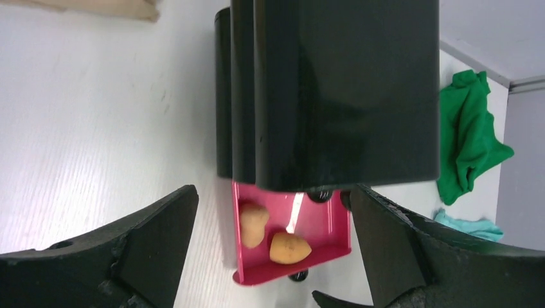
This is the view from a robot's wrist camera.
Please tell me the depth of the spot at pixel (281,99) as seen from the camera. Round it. 8 in.
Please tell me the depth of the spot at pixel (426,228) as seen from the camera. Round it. 3 in.
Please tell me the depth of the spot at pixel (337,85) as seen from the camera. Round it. 8 in.
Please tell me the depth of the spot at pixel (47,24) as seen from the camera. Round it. 11 in.
